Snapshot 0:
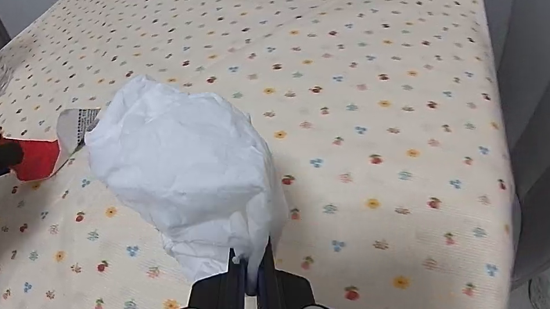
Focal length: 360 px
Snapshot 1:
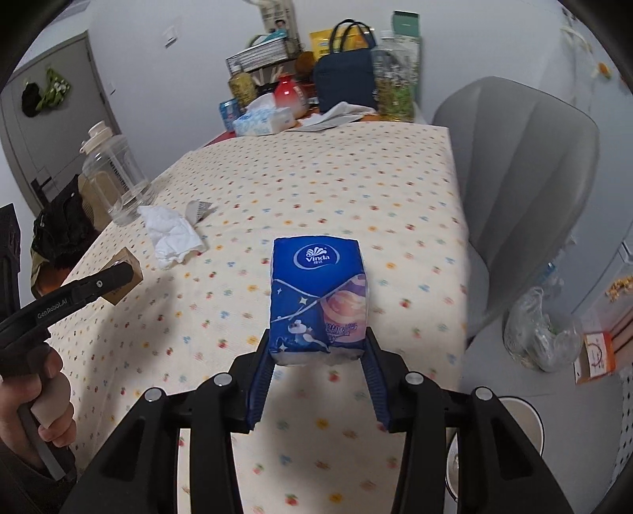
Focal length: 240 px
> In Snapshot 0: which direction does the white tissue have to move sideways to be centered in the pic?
right
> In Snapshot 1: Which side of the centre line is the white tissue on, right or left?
left
